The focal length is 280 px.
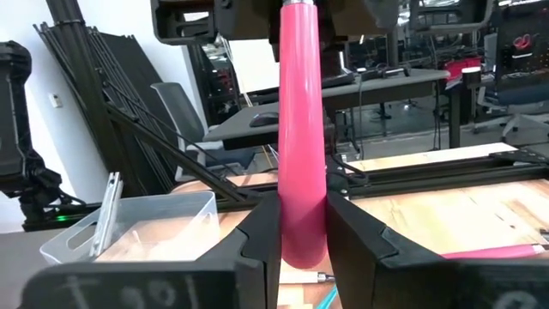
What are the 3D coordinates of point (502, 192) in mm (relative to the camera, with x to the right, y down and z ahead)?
(338, 57, 416)

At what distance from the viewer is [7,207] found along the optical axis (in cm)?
67.8

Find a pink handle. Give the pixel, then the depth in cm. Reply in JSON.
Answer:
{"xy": [302, 129], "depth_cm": 9.9}

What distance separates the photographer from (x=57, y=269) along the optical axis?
0.112 feet

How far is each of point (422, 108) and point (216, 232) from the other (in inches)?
156.17

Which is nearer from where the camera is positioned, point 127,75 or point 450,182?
point 450,182

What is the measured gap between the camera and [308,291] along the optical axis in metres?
0.306

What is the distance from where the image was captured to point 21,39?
1.655 metres

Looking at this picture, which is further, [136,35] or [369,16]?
[136,35]

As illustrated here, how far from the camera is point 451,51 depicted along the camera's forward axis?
2.312 m

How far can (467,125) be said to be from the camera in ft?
10.202

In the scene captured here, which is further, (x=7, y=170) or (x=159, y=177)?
(x=159, y=177)

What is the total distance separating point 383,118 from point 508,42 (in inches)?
88.67

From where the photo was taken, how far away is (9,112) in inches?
21.64

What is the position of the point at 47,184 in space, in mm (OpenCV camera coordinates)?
(-528, 68, 625)

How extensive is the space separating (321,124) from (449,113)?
2657mm

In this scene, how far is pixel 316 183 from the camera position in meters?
0.099
